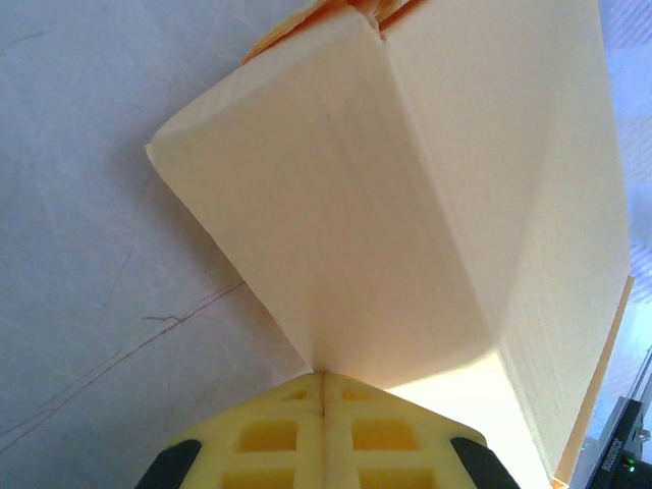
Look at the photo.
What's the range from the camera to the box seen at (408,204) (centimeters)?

7.0 centimeters

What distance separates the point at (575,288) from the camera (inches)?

5.0 inches

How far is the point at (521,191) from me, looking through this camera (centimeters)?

9.5 centimeters

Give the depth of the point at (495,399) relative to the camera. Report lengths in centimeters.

9.8 centimeters

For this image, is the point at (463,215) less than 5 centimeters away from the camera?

no

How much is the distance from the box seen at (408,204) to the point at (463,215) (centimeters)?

1.4 centimeters

